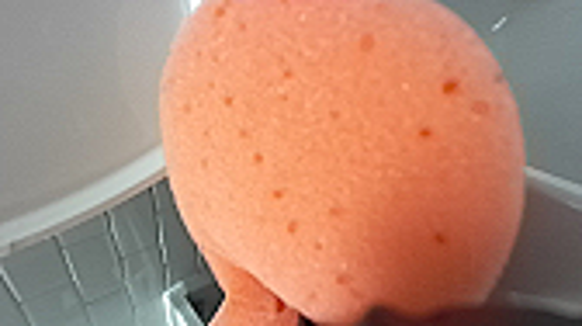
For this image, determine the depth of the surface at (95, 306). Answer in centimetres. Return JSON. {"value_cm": 62.6}
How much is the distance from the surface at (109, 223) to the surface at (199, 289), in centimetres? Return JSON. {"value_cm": 30.5}
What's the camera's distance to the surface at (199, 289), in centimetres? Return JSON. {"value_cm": 75.8}
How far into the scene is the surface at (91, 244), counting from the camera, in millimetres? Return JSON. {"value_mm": 557}
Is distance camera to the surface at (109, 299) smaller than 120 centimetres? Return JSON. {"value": true}
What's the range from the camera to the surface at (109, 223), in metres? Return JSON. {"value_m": 0.560}
